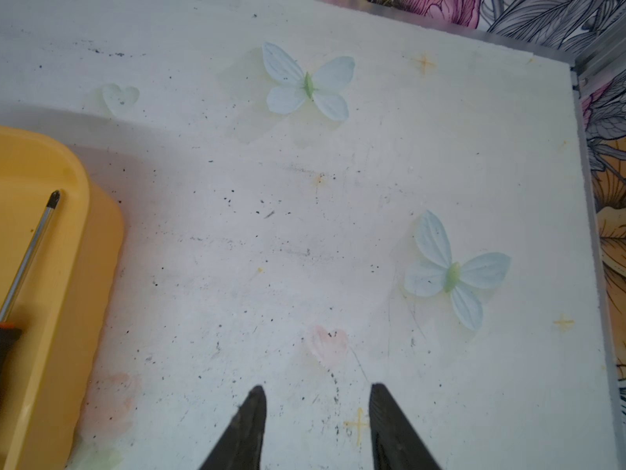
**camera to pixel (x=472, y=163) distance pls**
around 297 mm

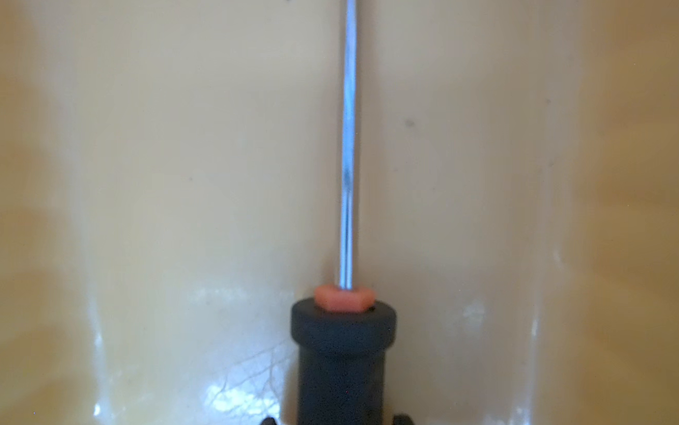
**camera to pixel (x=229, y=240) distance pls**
around 99 mm

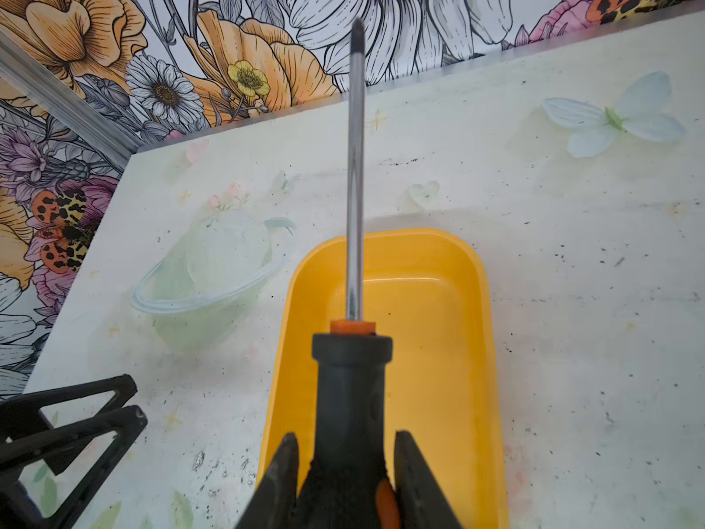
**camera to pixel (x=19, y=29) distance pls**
around 465 mm

